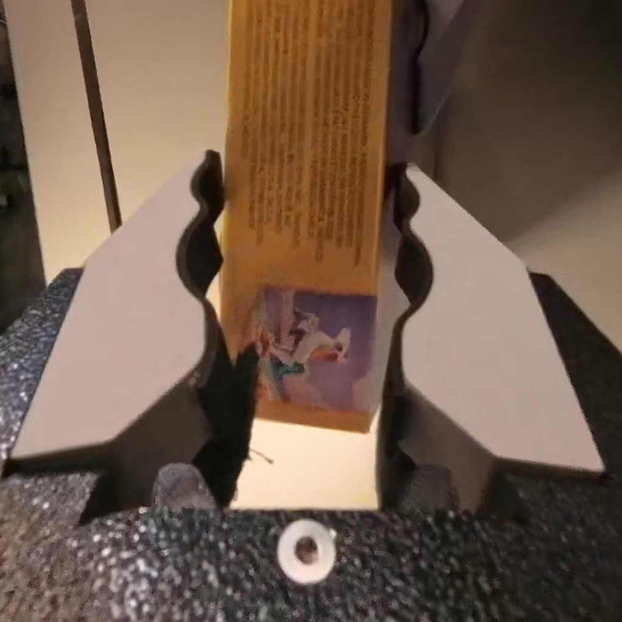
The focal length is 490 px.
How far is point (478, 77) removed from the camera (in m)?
0.265

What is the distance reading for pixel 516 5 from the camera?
9.61 inches

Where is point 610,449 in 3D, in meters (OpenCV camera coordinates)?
(0.039, 0.016, 0.069)

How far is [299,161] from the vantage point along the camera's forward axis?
0.418 feet

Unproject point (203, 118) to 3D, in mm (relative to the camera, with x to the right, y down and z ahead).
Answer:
(-95, -172, 396)

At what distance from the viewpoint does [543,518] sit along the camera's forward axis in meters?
0.063

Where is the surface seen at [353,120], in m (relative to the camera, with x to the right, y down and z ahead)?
(0.011, -0.052, 0.122)

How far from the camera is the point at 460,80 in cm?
27.1

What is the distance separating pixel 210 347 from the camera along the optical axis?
3.09 inches

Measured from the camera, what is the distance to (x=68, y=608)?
52 mm

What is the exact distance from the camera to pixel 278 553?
0.057 meters

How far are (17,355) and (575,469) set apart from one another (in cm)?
8.0

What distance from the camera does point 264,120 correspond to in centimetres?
12.6

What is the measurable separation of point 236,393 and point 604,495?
99mm
